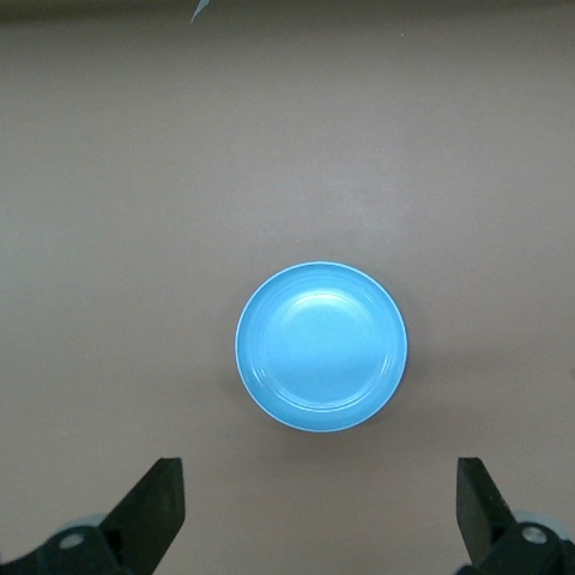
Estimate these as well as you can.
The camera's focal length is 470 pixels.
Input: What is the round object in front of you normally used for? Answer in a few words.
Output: Serving or holding food
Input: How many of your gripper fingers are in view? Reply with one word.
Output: Two
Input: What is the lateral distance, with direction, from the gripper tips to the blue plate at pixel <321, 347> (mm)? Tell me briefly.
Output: 25 millimetres to the left.
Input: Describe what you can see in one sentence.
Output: A round blue plate sits on a plain greyish-beige surface, with two dark gripper fingers showing at the bottom corners.
